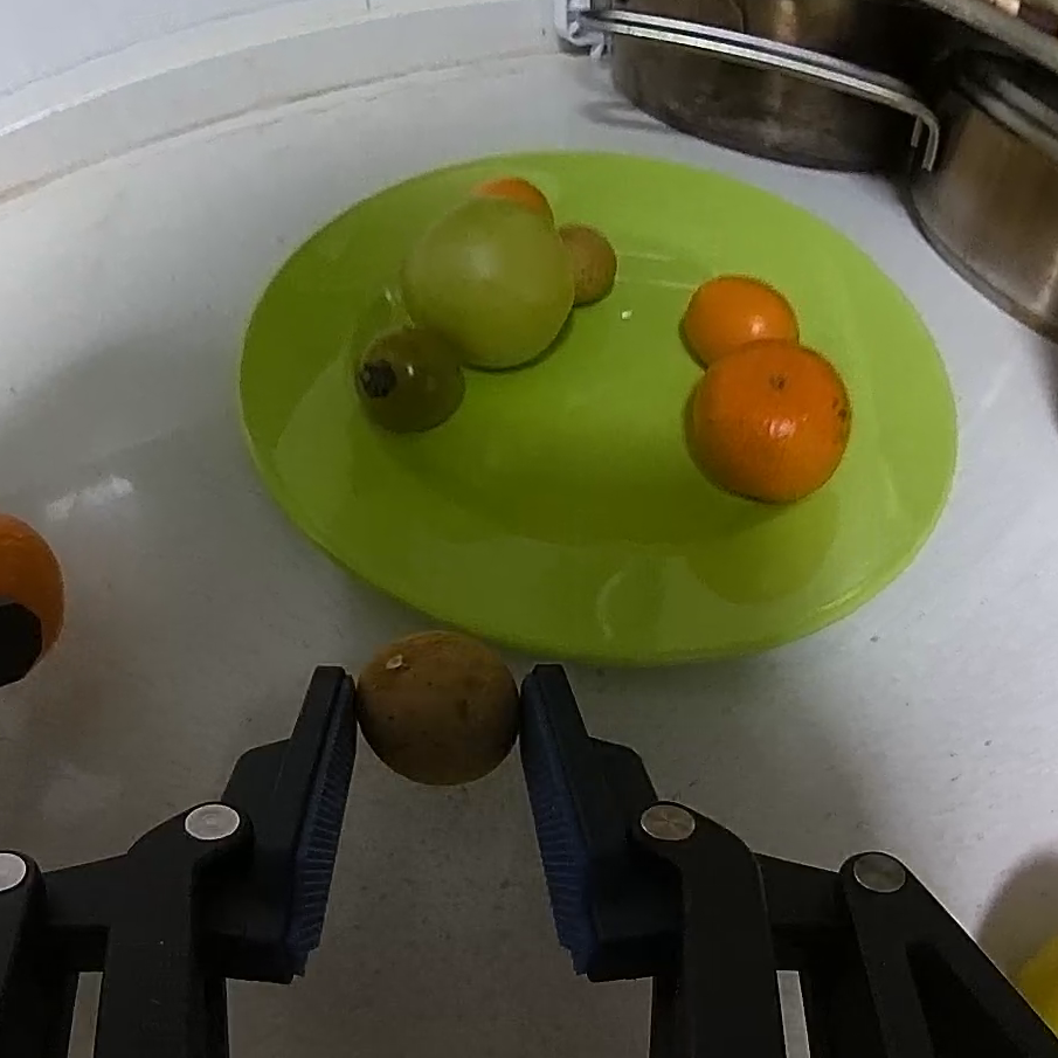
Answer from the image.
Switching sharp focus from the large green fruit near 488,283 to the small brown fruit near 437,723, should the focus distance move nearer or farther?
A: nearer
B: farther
A

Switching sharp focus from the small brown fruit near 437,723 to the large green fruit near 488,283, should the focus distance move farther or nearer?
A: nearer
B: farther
B

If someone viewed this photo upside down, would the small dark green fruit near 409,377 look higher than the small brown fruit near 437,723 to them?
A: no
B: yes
A

